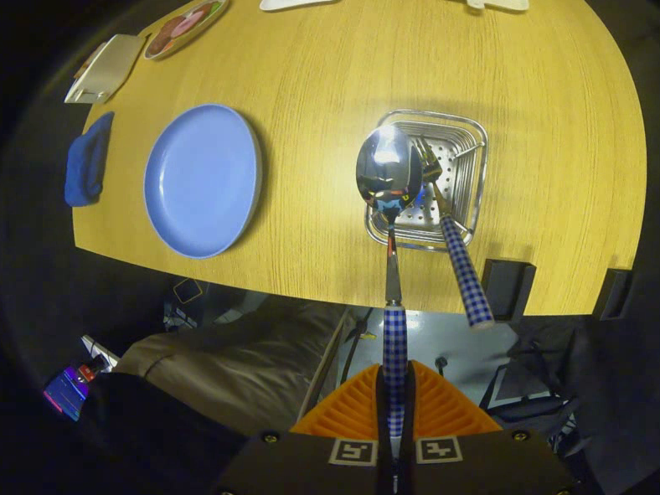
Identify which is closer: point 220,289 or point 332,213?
point 332,213

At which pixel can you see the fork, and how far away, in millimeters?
[458,256], 152 millimeters

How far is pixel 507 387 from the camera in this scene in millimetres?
818

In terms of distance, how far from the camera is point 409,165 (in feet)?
0.487

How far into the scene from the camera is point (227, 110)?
0.888 feet

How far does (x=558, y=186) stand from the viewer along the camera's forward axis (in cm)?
21.1

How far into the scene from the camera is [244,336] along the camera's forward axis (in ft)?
1.608

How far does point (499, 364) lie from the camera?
92.8cm

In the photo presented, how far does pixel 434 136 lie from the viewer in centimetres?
24.0

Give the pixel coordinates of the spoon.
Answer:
(389,172)

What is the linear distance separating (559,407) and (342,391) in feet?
2.889

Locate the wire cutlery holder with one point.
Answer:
[470,157]

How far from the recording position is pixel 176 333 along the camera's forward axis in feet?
1.430

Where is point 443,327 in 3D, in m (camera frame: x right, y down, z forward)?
(0.441, 0.372, 0.983)

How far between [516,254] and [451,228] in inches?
5.21

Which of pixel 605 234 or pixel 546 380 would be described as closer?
pixel 605 234

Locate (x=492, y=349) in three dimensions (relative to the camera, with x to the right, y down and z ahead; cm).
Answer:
(66.5, 50.2, 93.3)

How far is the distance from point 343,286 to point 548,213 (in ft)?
0.808

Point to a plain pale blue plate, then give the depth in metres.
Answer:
(201,180), 0.324 metres

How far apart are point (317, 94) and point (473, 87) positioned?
174mm

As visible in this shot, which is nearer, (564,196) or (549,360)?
(564,196)

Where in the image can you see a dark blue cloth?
[85,159]
